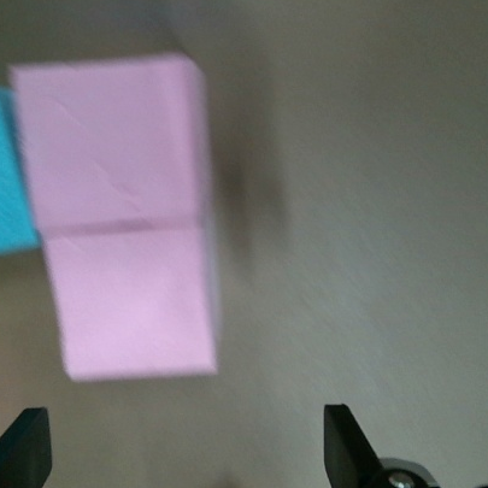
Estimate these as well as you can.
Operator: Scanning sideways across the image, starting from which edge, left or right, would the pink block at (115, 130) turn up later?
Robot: Right.
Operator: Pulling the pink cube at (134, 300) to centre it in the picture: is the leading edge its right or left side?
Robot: Right.
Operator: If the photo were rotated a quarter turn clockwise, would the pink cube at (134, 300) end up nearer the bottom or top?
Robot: Top.
